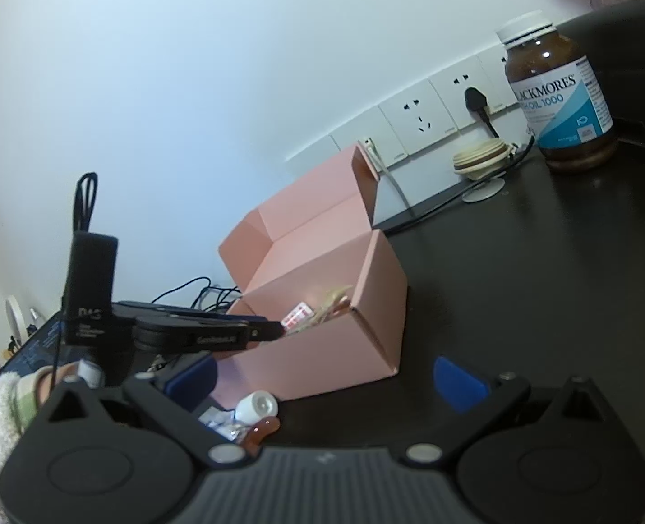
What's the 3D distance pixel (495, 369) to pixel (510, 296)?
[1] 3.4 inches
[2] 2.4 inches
2
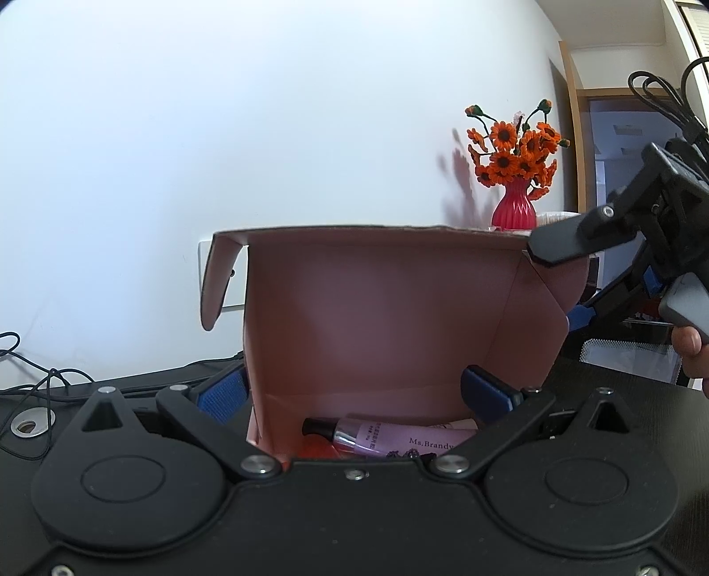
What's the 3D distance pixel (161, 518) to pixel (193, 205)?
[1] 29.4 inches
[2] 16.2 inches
2
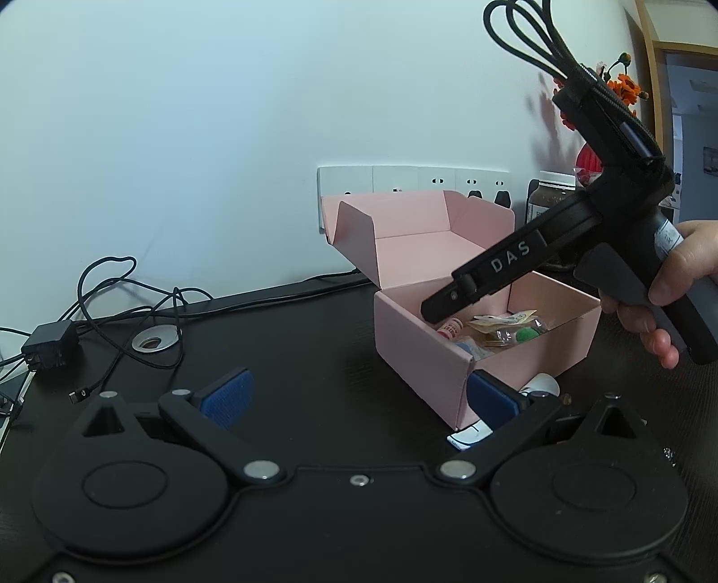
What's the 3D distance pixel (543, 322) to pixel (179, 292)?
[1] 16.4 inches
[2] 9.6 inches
1
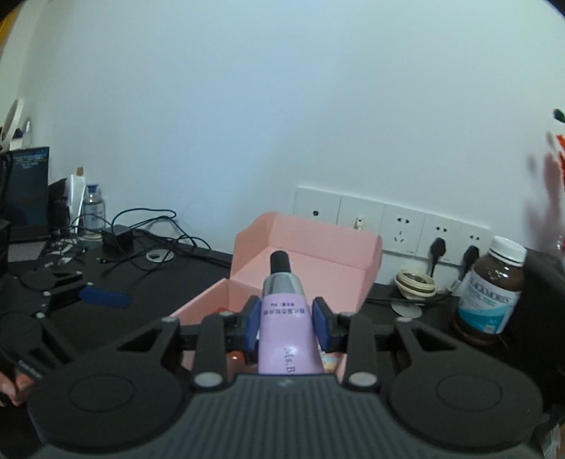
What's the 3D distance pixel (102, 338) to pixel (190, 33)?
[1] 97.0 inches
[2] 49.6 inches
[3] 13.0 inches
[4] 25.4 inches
4
